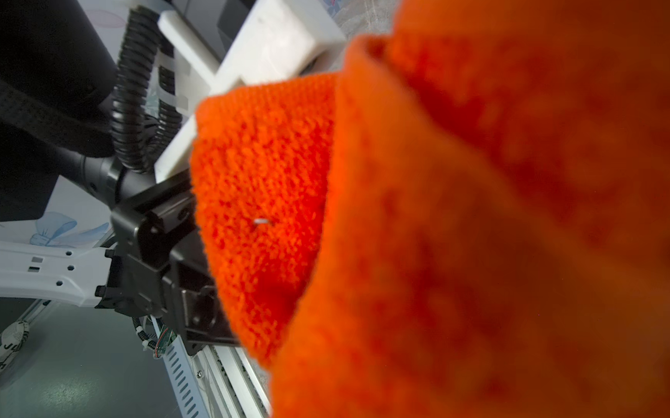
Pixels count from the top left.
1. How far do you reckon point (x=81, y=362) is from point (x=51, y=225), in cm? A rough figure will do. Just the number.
28
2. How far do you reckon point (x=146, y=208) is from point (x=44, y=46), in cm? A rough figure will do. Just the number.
8
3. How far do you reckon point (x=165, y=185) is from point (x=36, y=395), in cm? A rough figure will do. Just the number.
72
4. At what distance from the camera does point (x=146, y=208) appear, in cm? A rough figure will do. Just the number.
10
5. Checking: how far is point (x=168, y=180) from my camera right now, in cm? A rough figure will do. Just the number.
11
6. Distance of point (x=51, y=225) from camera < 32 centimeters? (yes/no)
no
